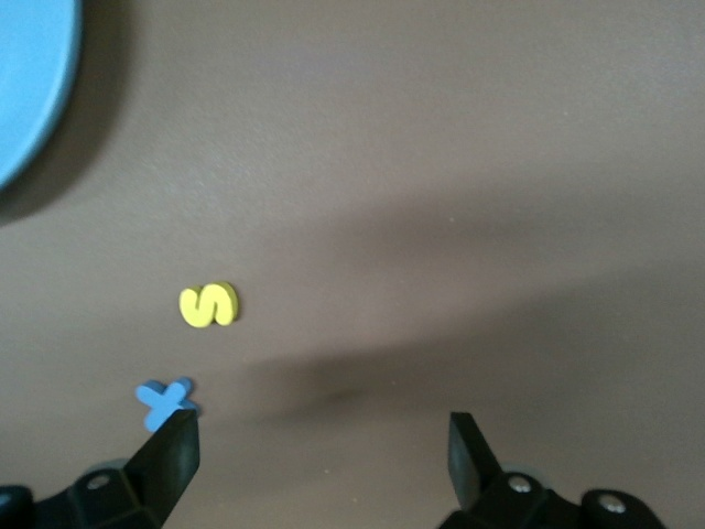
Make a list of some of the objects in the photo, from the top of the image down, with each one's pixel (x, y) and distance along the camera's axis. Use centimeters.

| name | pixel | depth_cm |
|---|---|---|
| blue plate | [40, 40] | 18.3 |
| yellow letter s | [199, 306] | 19.6 |
| blue letter x | [164, 401] | 20.5 |

